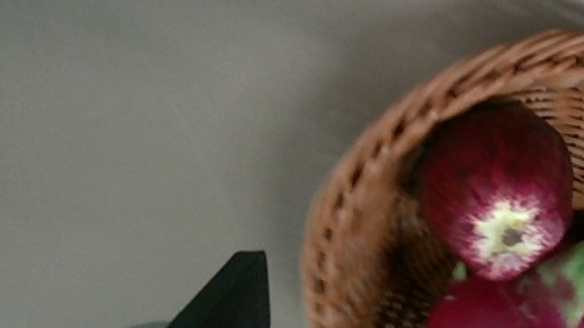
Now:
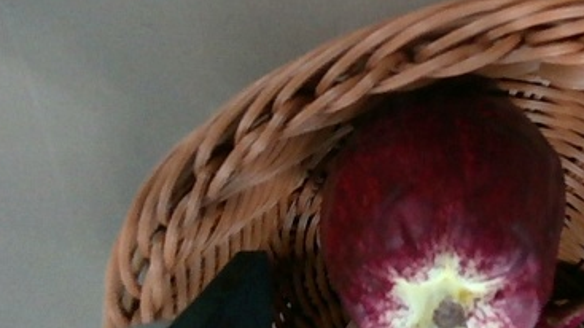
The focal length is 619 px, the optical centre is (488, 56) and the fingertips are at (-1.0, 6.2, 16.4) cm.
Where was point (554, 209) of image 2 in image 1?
[562, 166]
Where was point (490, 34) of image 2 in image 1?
[497, 69]
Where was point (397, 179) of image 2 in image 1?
[462, 166]
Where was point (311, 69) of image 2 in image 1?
[397, 115]
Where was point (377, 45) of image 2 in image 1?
[433, 91]
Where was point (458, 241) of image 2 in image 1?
[505, 191]
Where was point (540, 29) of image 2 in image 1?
[525, 59]
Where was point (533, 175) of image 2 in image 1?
[543, 147]
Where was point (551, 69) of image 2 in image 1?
[541, 80]
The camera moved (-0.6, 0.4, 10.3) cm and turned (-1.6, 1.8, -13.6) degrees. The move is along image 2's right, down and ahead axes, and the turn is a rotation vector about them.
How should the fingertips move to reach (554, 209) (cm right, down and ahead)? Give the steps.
Match in image 1: (562, 166)
Lens distortion: small
Corrected for the turn = (562, 166) rotated by (1.6, -1.8, 13.6) degrees = (517, 160)
Shift in y = 160 - 209 = -49 px
Pixels from centre = 160 - 56 = 104 px
Depth = (focal length × move down - pixels from centre × move ahead) / shift = (619 × 0.4 - 104 × 10.3) / (-49) = (247.6 - 1071.2) / (-49) = -823.6 / (-49) = 16.8 cm
Right of the camera = (x - centre x) × depth / focal length = (554 - 488) × 16.8 / 619 = 1.8 cm
Down from the camera = (y - centre y) × depth / focal length = (209 - 56) × 16.8 / 619 = 4.2 cm
From the fingertips = (right, down, depth) - fingertips = (1.8, 4.2, 16.8) - (-1.0, 6.2, 16.4) = (2.8, -2.0, 0.4) cm
Between the fingers? no
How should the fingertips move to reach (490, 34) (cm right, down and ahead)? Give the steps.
Match in image 1: (497, 69)
Lens distortion: small, but the parallax is too slight for a reliable depth
Depth by eye ≈ 14.8 cm
Right of the camera = (x - centre x) × depth / focal length = (490 - 488) × 14.8 / 619 = 0.0 cm
Down from the camera = (y - centre y) × depth / focal length = (34 - 56) × 14.8 / 619 = -0.5 cm
From the fingertips = (right, down, depth) - fingertips = (0.0, -0.5, 14.8) - (-1.0, 6.2, 16.4) = (1.0, -6.7, -1.6) cm
Between the fingers? no
